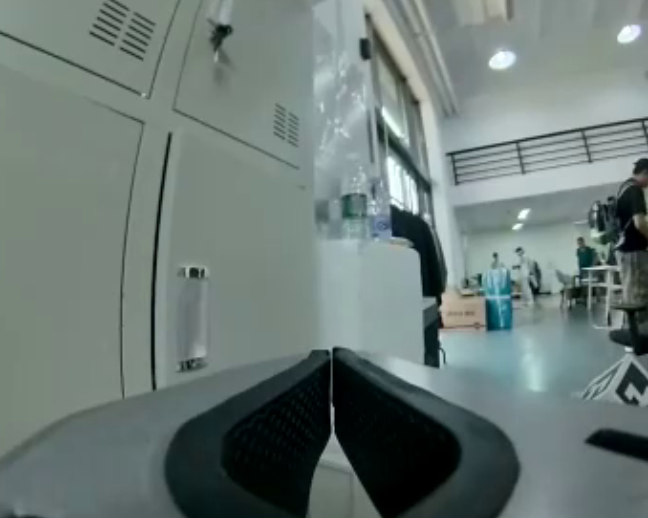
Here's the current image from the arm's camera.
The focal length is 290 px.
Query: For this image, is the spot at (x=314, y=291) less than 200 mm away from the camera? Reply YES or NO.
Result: NO
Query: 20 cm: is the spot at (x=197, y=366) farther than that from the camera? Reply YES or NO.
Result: YES
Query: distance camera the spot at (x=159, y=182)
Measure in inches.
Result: The z-distance from the camera to the spot at (x=159, y=182) is 10.6 in.
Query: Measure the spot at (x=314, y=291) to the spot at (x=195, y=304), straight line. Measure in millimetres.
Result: distance from the spot at (x=314, y=291) to the spot at (x=195, y=304) is roughly 234 mm
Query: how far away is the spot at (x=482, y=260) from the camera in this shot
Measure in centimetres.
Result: From where the picture was taken, the spot at (x=482, y=260) is about 511.7 cm away.
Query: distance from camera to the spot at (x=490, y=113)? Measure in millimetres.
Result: The estimated depth of the spot at (x=490, y=113) from the camera is 4746 mm.
